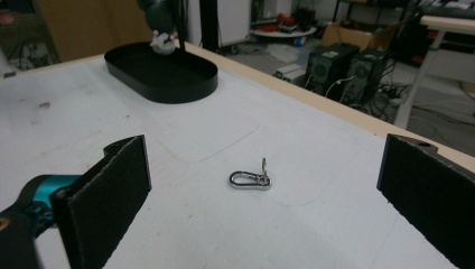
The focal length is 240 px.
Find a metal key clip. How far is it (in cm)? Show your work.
Location: (261, 182)
Edges: (234, 188), (266, 173)
Size in pixels = sqrt((266 - 234)^2 + (188 - 173)^2) = 35 px
Actual size: about 4.0 cm
Distance from the camera = focal length * actual size / size in pixels = 240 * 4.0 / 35 = 27.4 cm
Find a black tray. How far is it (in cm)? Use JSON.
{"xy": [174, 79], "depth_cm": 50.3}
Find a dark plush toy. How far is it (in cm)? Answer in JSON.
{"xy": [165, 18], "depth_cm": 48.3}
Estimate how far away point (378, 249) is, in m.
0.217
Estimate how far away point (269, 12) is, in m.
2.878
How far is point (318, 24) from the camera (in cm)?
298.5
